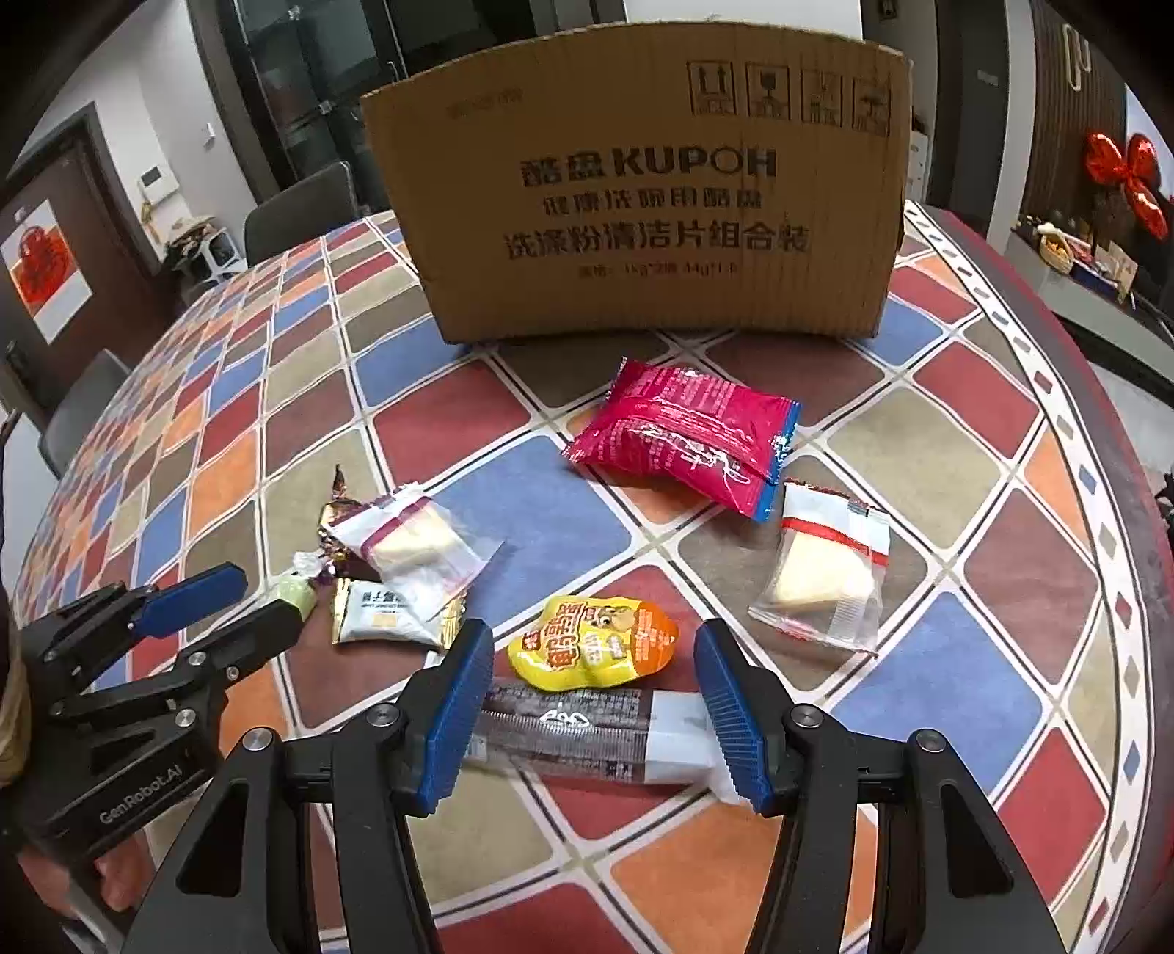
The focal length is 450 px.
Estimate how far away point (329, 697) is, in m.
0.133
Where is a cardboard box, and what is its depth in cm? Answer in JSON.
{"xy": [629, 173], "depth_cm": 14.1}
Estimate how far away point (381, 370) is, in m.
0.240
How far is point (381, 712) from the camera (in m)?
0.072
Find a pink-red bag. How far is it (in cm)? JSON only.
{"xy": [711, 432], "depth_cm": 14.7}
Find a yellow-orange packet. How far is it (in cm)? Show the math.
Pixel: (585, 641)
Edge pixels: (510, 643), (674, 643)
Apparent span = 674 − 510 = 164 px
Physical span ≈ 4.5 cm
Distance from the camera = focal length × physical span / apparent span = 450 × 4.5 / 164 = 12.3 cm
